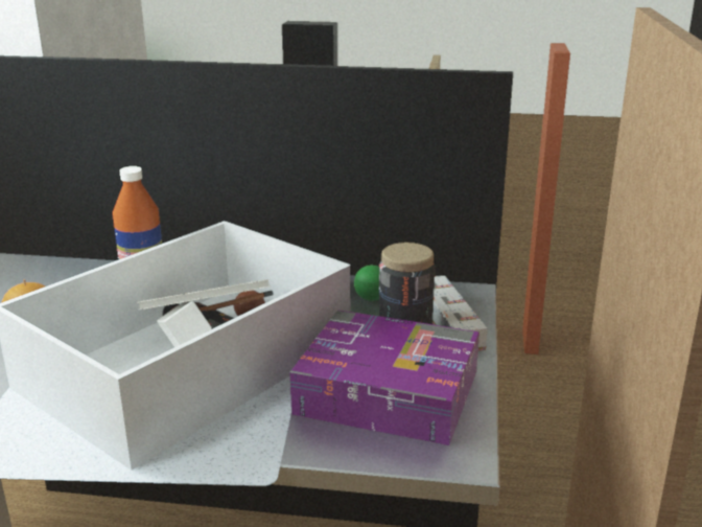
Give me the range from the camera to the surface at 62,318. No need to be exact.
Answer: About 43 inches.
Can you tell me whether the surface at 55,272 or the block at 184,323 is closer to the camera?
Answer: That's the block at 184,323.
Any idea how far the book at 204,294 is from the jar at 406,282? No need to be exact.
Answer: Around 11 inches, point to point.
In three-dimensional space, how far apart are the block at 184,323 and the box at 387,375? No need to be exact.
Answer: The distance is about 11 inches.
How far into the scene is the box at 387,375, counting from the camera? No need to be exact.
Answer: About 38 inches from the camera.
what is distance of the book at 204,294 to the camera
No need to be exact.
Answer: Somewhere near 42 inches.
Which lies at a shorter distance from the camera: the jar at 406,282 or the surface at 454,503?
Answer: Should be the jar at 406,282.
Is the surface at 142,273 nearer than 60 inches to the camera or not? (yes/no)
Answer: Yes.
